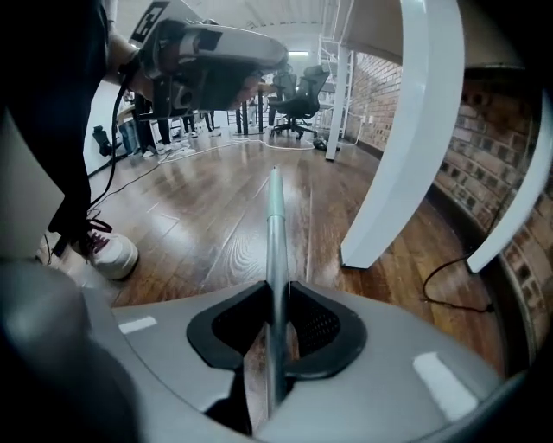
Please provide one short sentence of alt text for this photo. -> A gripper holds a slender, pen-like object above a wooden floor in a room with a brick wall.
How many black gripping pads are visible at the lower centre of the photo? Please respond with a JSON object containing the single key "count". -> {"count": 2}
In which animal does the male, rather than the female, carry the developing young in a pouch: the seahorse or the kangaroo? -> It is the male seahorse that carries the developing young in a pouch.
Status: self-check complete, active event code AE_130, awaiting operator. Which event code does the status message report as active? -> The active event code is AE_130.
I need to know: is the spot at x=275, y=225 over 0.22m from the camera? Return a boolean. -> false
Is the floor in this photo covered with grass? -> No, it is not.
